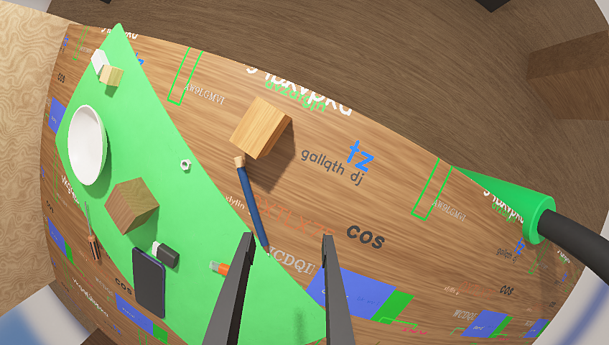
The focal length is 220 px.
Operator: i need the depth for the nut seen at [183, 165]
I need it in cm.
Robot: 26.5 centimetres.
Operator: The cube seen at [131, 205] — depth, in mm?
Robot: 232 millimetres.
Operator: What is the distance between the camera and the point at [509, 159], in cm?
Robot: 106.5 centimetres.
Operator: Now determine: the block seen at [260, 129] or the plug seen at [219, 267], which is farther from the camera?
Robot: The plug.
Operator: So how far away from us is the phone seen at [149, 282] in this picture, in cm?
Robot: 30.5 centimetres.
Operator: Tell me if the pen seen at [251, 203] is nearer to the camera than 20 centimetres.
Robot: No.
